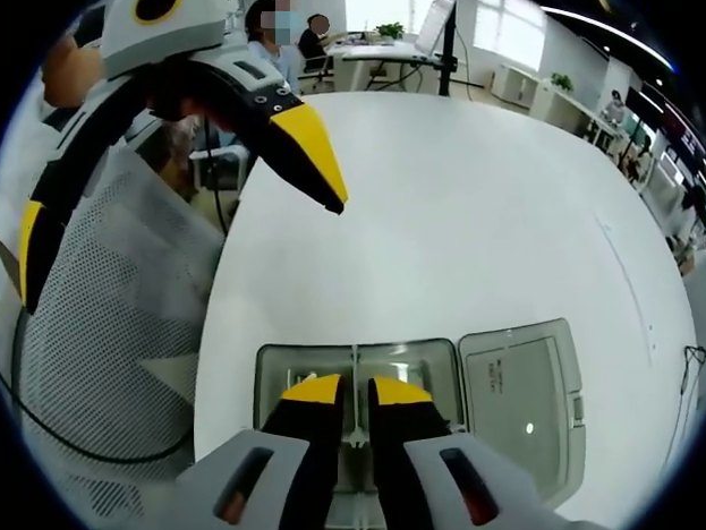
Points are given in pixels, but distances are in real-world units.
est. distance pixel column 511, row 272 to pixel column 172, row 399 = 0.33 meters
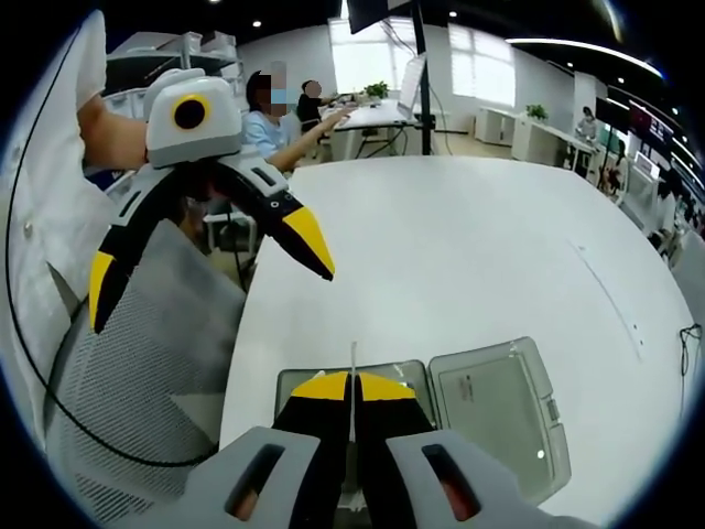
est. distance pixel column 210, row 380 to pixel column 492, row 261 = 0.39 meters
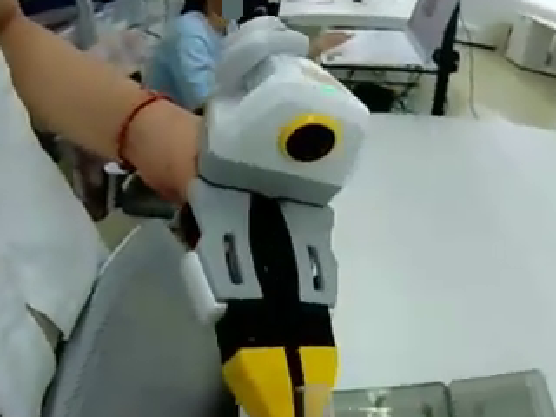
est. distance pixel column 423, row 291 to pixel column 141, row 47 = 1.31 meters
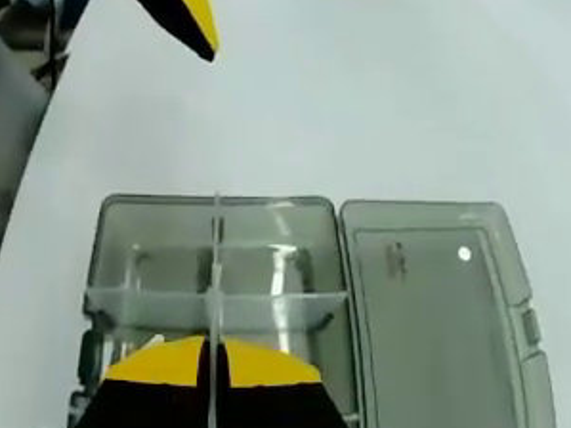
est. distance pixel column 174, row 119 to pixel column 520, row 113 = 0.31 meters
